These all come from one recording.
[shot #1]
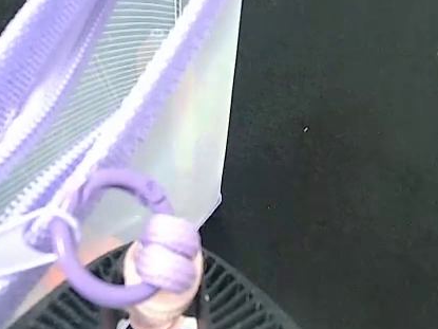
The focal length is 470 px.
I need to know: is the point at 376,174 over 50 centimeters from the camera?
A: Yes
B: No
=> B
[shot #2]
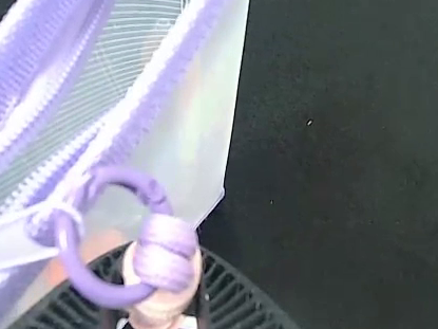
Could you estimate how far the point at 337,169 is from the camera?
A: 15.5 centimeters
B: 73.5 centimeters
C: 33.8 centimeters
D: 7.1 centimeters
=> C
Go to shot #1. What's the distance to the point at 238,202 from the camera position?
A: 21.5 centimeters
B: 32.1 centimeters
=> B
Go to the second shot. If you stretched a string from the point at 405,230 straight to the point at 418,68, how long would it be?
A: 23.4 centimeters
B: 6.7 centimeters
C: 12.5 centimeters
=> C
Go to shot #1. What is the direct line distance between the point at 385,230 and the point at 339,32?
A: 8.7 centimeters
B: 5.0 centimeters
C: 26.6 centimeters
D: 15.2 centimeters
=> D
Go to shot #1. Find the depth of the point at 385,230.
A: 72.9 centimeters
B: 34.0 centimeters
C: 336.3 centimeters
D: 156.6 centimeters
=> B
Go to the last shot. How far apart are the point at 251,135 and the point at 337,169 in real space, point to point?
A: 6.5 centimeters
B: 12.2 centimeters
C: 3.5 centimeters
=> A
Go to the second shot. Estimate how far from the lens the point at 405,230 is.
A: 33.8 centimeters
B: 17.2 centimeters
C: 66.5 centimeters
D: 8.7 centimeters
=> A
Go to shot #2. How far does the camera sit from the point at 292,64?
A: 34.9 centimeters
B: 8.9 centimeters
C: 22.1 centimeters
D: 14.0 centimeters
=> A
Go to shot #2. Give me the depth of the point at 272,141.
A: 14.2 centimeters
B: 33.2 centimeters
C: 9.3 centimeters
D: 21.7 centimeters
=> B
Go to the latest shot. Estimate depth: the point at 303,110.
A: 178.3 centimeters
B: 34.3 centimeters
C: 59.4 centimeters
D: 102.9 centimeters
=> B
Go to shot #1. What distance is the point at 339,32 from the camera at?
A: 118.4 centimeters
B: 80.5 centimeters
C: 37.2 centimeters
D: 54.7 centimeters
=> C
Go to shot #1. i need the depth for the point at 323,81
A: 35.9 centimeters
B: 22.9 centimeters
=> A
